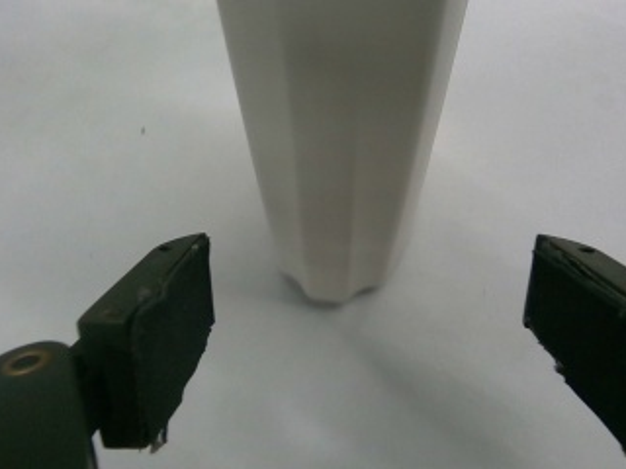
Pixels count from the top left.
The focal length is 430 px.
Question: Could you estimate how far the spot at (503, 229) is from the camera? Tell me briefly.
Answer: Looks like 16.9 cm.

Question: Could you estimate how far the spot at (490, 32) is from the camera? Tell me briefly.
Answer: Looks like 23.3 cm.

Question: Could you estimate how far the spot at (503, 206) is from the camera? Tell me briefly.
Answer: Looks like 17.5 cm.

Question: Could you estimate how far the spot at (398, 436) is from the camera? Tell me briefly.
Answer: Looks like 13.4 cm.

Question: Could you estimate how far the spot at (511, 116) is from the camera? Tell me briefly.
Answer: Looks like 20.0 cm.

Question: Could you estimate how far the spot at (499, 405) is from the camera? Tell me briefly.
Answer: Looks like 13.6 cm.

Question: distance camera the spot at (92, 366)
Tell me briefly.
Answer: Somewhere near 6.5 cm.

